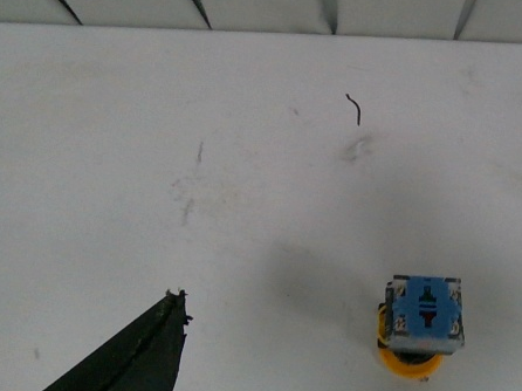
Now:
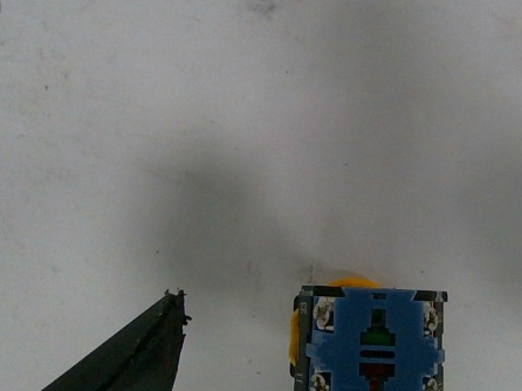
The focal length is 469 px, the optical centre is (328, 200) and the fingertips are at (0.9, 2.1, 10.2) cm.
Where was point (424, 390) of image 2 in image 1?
[452, 324]
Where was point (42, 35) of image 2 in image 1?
[223, 174]
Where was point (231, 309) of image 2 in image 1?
[332, 331]
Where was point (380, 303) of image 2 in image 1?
[427, 283]
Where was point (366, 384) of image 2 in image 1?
[423, 320]
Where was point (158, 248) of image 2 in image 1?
[288, 293]
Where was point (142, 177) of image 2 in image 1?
[278, 252]
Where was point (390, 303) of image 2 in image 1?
[432, 283]
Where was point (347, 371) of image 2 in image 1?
[413, 314]
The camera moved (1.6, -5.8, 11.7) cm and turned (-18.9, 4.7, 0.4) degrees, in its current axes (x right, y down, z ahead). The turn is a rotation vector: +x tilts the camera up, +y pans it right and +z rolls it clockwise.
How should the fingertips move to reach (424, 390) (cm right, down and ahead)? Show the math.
Same point in image 1: (452, 324)
Lens distortion: small
With the camera's turn undone = (452, 324) rotated by (18.9, -4.7, -0.4) degrees = (409, 165)
Disparity in y = 165 − 390 = -225 px
Pixels from centre = 165 − 200 = -35 px
Depth = (focal length × move down − pixels from centre × move ahead) / disparity = (469 × (-5.8) − (-35) × 11.7) / (-225) = (-2720.2 − (-409.5)) / (-225) = -2310.7 / (-225) = 10.3 cm
Right of the camera = (x − centre x) × depth / focal length = (424 − 328) × 10.3 / 469 = 2.1 cm
Down from the camera = (y − centre y) × depth / focal length = (390 − 200) × 10.3 / 469 = 4.2 cm
From the fingertips = (right, down, depth) − fingertips = (2.1, 4.2, 10.3) − (0.9, 2.1, 10.2) = (1.2, 2.1, 0.1) cm
Between the fingers? no
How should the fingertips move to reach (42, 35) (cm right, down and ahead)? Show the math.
Same point in image 1: (223, 174)
Lens distortion: small
With the camera's turn undone = (223, 174) rotated by (18.9, -4.7, -0.4) degrees = (171, 8)
Disparity in x = 171 − 42 = 129 px
Pixels from centre = 171 − 328 = -157 px
Depth = (focal length × move right − pixels from centre × move ahead) / disparity = (469 × 1.6 − (-157) × 11.7) / 129 = (750.4 − (-1836.9)) / 129 = 2587.3 / 129 = 20.1 cm
Right of the camera = (x − centre x) × depth / focal length = (42 − 328) × 20.1 / 469 = -12.3 cm
Down from the camera = (y − centre y) × depth / focal length = (35 − 200) × 20.1 / 469 = -7.1 cm
From the fingertips = (right, down, depth) − fingertips = (-12.3, -7.1, 20.1) − (0.9, 2.1, 10.2) = (-13.2, -9.2, 9.9) cm
Between the fingers? no
